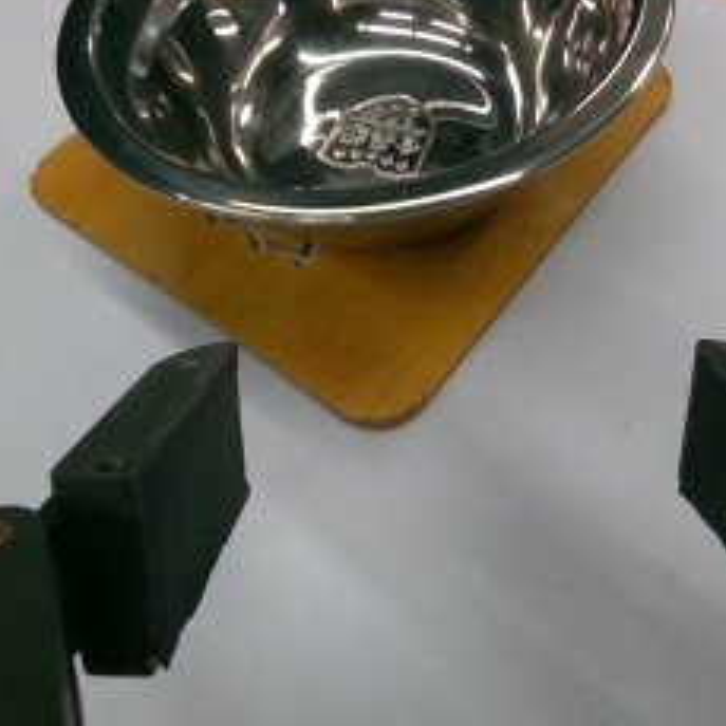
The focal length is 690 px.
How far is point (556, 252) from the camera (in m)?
0.176
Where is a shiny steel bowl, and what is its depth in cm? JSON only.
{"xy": [331, 99], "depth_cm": 20.3}
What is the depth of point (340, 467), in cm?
15.2
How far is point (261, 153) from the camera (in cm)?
19.7
